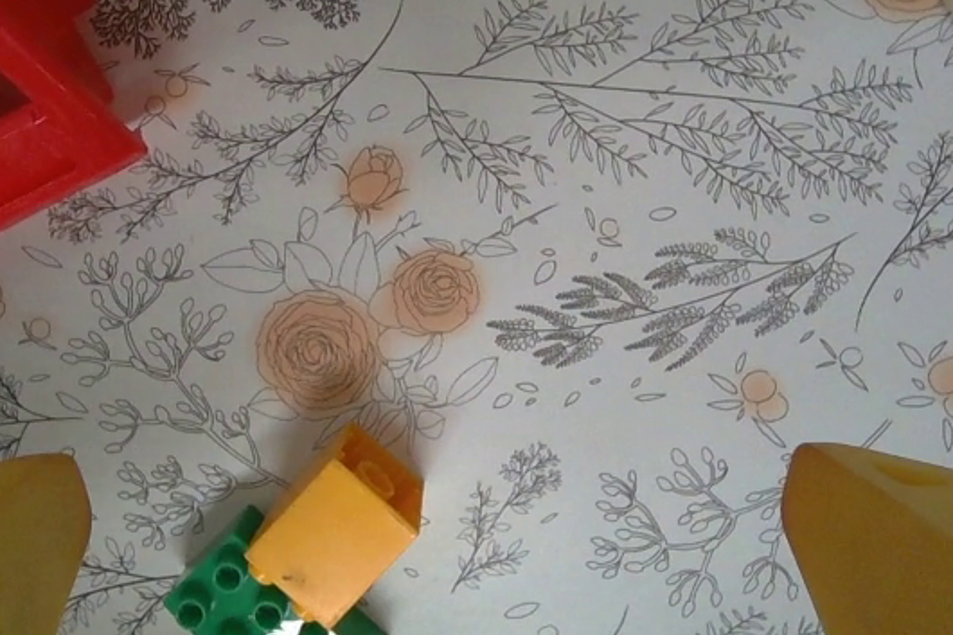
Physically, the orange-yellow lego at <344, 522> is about five centimetres in length.
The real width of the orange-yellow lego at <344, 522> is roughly three centimetres.
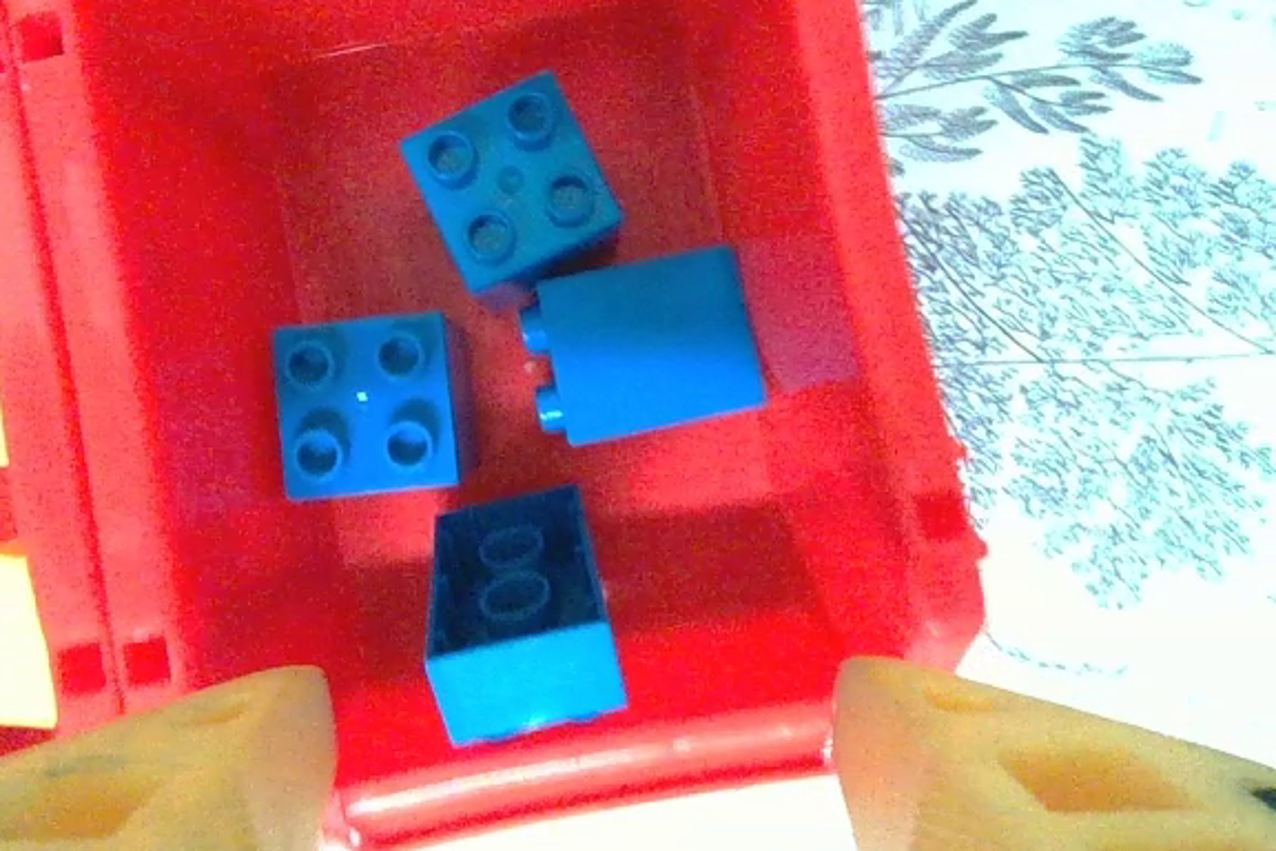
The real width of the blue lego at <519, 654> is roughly three centimetres.
